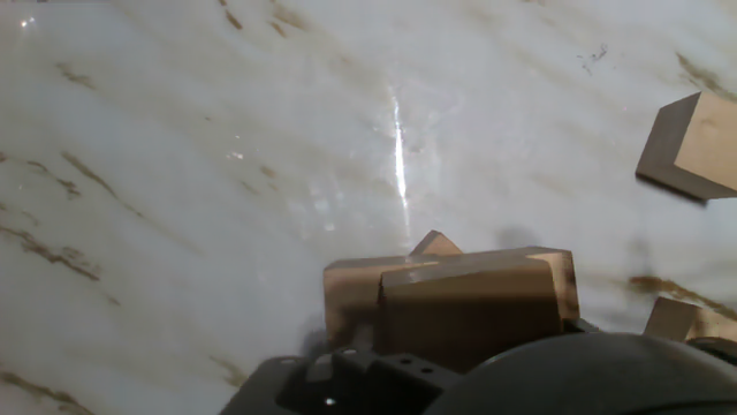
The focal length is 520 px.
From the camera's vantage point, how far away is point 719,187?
0.338 metres

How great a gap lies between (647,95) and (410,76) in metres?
0.172

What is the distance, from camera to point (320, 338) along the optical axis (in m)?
0.394

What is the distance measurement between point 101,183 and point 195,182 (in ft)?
0.234

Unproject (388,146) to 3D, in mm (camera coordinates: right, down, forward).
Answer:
(10, -47, 388)

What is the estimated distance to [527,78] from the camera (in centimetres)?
38.3

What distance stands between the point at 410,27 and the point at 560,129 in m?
0.133

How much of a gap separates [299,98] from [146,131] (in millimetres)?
119

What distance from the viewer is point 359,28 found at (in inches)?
15.23

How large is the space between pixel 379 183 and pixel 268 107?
10.1 cm

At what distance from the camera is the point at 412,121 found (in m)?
0.387

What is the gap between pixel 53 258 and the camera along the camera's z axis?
0.400m

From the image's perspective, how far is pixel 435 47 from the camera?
38.5 cm

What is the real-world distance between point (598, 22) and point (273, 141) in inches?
9.95

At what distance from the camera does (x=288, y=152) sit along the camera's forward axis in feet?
1.284

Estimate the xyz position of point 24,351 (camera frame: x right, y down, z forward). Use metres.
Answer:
(-0.271, 0.109, 0.403)

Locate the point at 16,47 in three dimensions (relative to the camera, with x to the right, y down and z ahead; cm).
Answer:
(-27.3, -12.3, 39.6)

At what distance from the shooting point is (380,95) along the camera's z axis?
388mm
